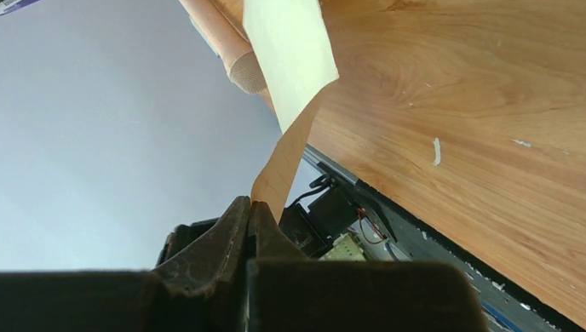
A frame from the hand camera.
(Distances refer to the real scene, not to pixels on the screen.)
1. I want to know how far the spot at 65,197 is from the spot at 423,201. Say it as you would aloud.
seventy-one centimetres
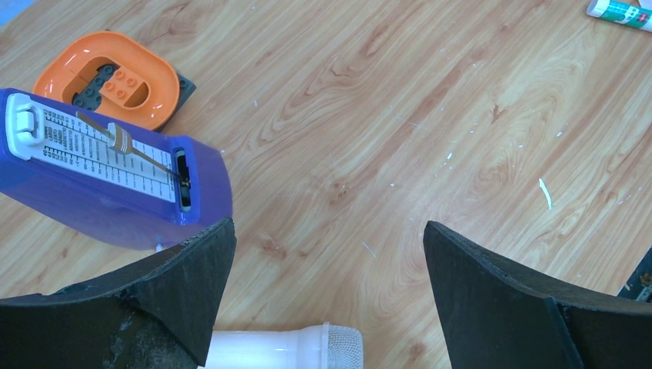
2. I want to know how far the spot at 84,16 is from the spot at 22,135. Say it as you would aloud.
thirty-four centimetres
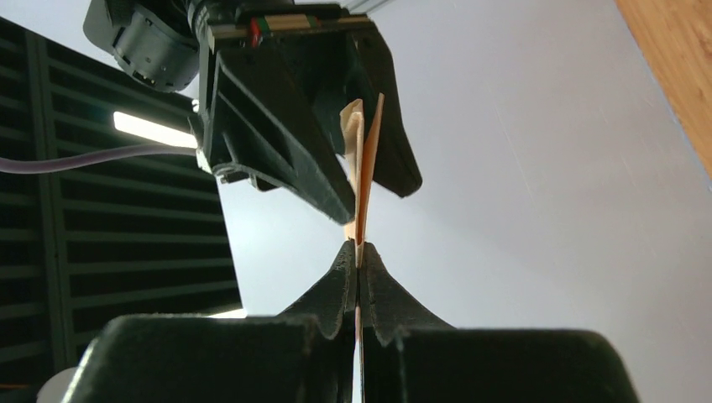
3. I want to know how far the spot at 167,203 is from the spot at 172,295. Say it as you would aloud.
fifty-five centimetres
